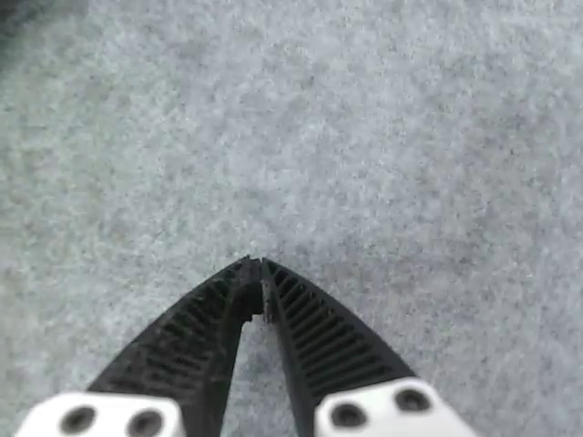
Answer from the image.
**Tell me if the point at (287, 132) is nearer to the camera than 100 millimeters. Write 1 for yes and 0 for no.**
0

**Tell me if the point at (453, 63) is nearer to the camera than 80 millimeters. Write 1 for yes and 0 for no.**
0

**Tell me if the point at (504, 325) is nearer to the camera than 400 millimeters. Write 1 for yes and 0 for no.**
1

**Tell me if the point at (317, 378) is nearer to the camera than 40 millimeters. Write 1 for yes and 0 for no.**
0

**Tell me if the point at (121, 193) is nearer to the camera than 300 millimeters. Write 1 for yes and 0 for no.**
1

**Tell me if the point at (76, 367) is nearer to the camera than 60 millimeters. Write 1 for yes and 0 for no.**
0

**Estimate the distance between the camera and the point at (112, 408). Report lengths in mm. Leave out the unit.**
68

